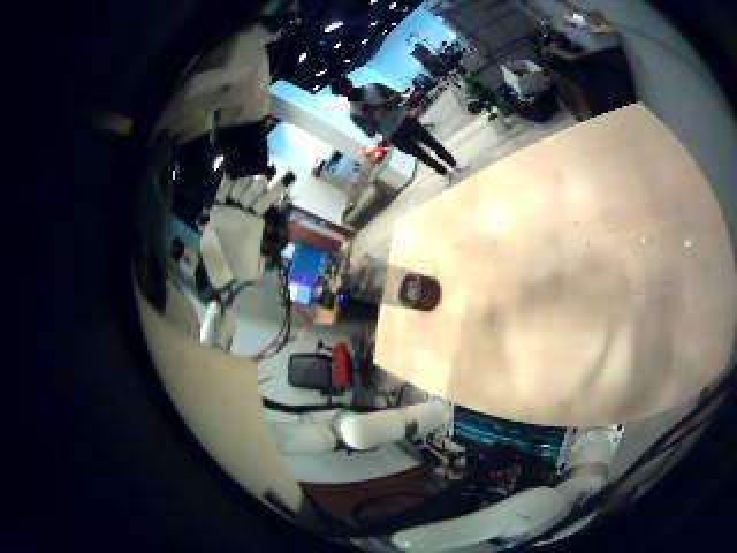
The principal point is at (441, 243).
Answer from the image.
What's the distance from my viewpoint to point [295, 187]?
The range from the camera to point [295, 187] is 3.01 meters.
What's the distance from my viewpoint to point [599, 217]?
The range from the camera to point [599, 217] is 0.29 meters.
What's the distance from my viewpoint to point [335, 155]?
The range from the camera to point [335, 155] is 3.44 meters.
What's the distance from my viewpoint to point [454, 289]?
The range from the camera to point [454, 289] is 0.51 meters.
What's the distance from my viewpoint to point [523, 346]?
The range from the camera to point [523, 346] is 0.32 meters.
What's the distance from my viewpoint to point [422, 118]?
The range from the camera to point [422, 118] is 4.27 meters.
Depth to point [318, 125], please.
The estimated depth of point [318, 125] from the camera is 2.56 meters.
